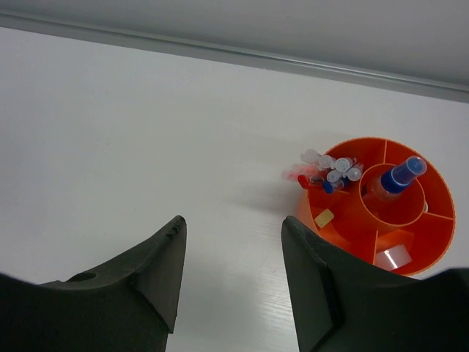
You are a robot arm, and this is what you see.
The gripper's remaining advance to be level with the blue-capped bottle at (385, 188) is 0.09 meters.
In the left-right direction, the blue-capped bottle at (385, 188) is displaced from the claw by 0.14 meters to the right.
